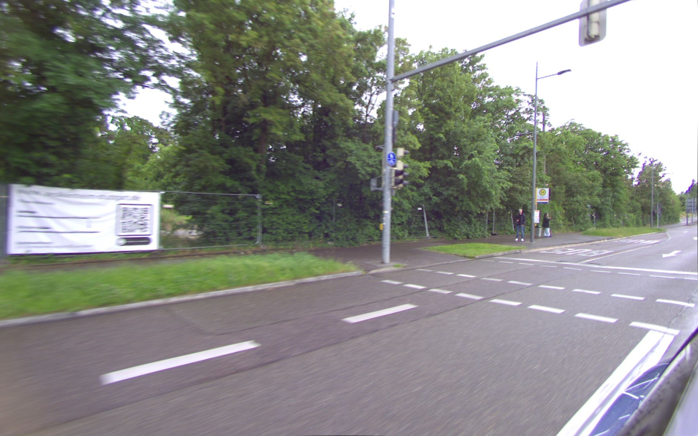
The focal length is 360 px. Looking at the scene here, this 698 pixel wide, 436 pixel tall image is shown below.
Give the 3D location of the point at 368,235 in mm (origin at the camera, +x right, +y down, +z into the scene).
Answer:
(1181, 1044, 17674)

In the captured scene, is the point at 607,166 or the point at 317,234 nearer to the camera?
the point at 317,234

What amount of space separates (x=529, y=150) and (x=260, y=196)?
22.1 metres

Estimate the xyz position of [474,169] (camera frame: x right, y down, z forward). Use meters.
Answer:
(7.16, -2.36, 19.84)

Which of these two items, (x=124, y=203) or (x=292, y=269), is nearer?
(x=292, y=269)

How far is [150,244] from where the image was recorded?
11144mm

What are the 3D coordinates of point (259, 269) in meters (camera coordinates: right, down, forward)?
(-1.96, 1.23, 8.29)

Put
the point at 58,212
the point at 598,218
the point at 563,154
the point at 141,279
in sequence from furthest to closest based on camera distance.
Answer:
the point at 598,218 → the point at 563,154 → the point at 58,212 → the point at 141,279

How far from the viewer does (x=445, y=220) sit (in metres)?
21.5

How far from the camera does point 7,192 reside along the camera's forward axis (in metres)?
9.09

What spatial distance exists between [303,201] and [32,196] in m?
8.42

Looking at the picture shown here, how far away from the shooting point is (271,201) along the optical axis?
548 inches

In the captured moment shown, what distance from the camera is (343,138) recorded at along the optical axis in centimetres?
1636

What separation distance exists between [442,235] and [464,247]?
5317 millimetres

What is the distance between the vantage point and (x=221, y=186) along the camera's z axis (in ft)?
45.4

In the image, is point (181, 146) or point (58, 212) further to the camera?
point (181, 146)

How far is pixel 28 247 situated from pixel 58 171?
2064mm

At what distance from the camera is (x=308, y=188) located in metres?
14.1

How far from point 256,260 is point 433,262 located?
19.9ft

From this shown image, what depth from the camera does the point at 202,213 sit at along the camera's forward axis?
519 inches

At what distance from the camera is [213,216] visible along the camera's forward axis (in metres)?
13.0

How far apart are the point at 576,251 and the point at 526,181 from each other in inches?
449

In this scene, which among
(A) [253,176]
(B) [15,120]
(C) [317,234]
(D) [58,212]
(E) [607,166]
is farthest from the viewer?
(E) [607,166]
